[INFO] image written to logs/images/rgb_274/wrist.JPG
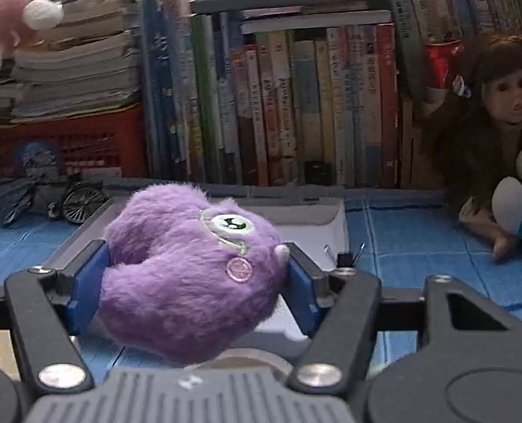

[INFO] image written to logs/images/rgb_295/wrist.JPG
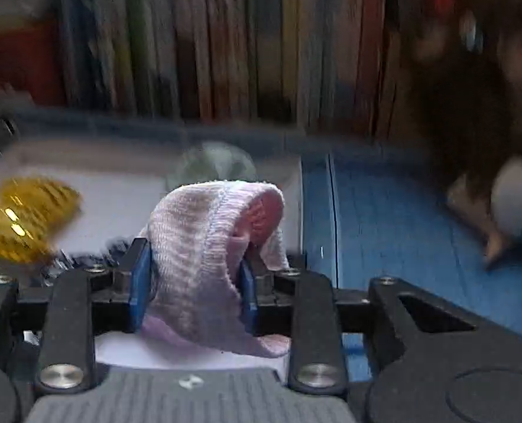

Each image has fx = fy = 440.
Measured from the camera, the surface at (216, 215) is 124 millimeters away.
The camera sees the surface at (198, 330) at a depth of 130 millimeters.
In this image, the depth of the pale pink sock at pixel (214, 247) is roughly 121 millimeters.
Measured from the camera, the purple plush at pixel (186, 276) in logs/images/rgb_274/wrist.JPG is 121 millimeters away.
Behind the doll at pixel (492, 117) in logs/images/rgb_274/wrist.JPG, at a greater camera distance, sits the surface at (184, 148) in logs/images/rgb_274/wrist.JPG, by 162 millimeters.
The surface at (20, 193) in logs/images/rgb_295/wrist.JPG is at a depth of 333 millimeters.
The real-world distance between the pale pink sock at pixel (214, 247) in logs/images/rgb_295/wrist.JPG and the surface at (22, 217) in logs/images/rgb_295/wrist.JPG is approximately 259 millimeters.
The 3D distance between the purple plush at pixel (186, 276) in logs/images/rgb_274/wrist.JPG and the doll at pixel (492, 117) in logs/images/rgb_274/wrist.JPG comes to 462 millimeters.
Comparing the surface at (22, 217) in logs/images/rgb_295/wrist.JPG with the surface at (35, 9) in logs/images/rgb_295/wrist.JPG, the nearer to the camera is the surface at (22, 217) in logs/images/rgb_295/wrist.JPG.
